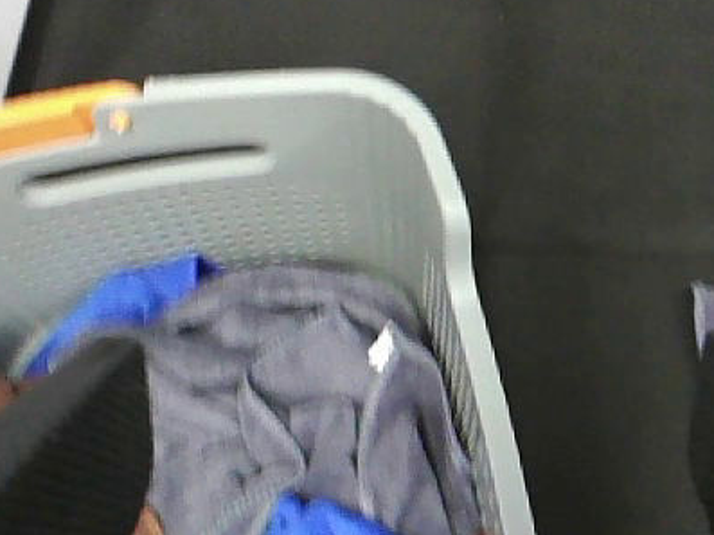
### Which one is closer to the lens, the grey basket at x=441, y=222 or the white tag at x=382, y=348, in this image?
the grey basket

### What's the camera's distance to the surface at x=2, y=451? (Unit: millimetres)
approximately 92 millimetres

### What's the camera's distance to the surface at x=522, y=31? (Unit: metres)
approximately 0.603 metres

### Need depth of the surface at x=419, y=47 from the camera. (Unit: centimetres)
approximately 60.4 centimetres

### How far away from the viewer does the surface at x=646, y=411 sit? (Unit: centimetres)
approximately 49.4 centimetres

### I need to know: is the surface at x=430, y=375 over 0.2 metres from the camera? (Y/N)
Y

